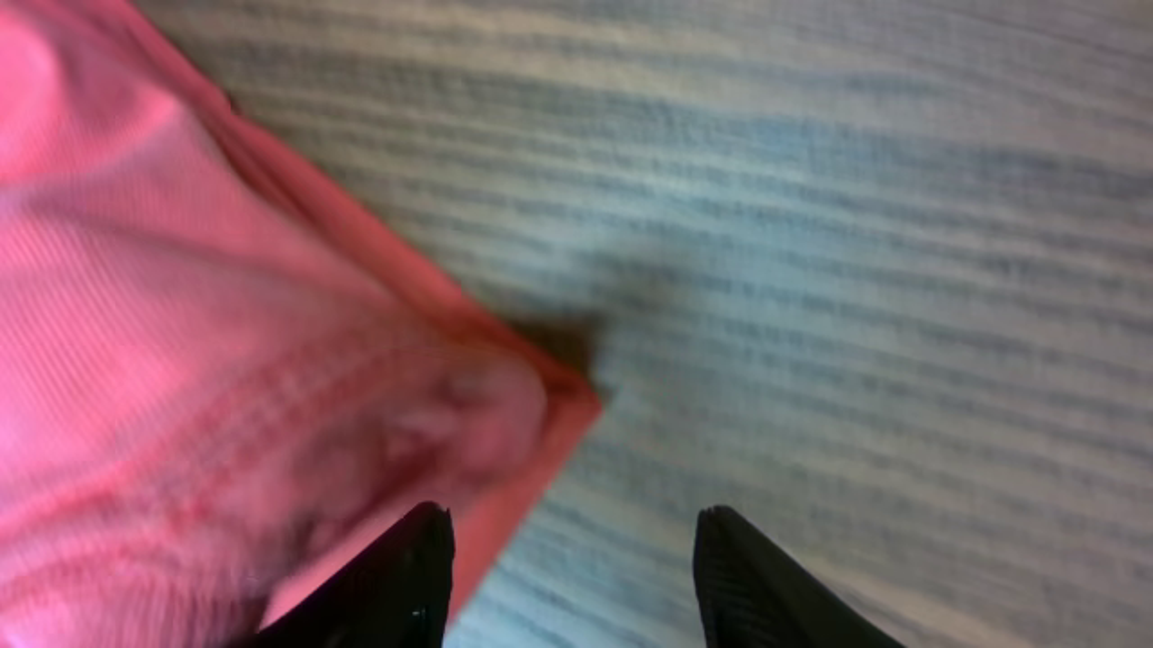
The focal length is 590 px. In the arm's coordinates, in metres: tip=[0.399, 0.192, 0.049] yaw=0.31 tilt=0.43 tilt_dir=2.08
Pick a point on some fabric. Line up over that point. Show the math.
Fabric: at (235, 317)
Spot straight below the gripper: (591, 455)
Error right in the image ≈ -0.090 m
Error up in the image ≈ 0.035 m
Image right, in the arm's axes = (cos(yaw), sin(yaw)) = (cos(0.31), sin(0.31)) = (0.952, 0.305)
Image up, in the arm's axes = (-sin(yaw), cos(yaw)) = (-0.305, 0.952)
Move = error right * image right + error up * image up = -0.090 * (0.952, 0.305) + 0.035 * (-0.305, 0.952) = (-0.096, 0.006) m
Goal = tip + move = (0.399, 0.192) + (-0.096, 0.006) = (0.303, 0.198) m
Distance to move = sqrt((-0.096)^2 + 0.006^2) = 0.096 m
Lined up before the move (within 0.02 m)? 0.096 >= 0.02, so no
